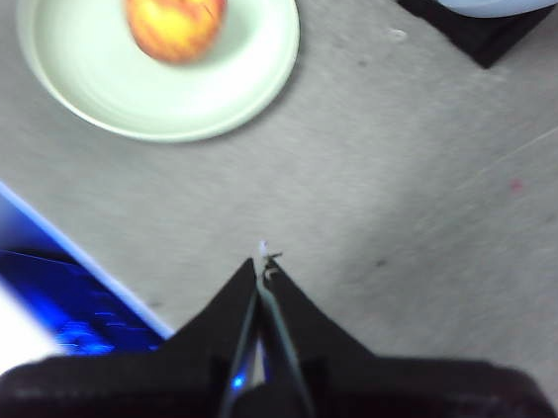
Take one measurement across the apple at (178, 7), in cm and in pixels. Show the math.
True span: about 6.5 cm
Opposite edges: (126, 7), (225, 7)
Span in pixels = 225 - 126 = 99 px
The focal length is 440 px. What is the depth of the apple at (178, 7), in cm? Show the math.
Distance from the camera = focal length * true span / span in pixels = 440 * 6.5 / 99 = 28.9 cm
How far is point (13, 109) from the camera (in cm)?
32.2
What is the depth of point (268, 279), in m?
0.113
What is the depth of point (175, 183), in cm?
32.3
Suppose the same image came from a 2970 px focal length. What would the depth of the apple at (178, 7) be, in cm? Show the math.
Distance from the camera = focal length * true span / span in pixels = 2970 * 6.5 / 99 = 195.0 cm
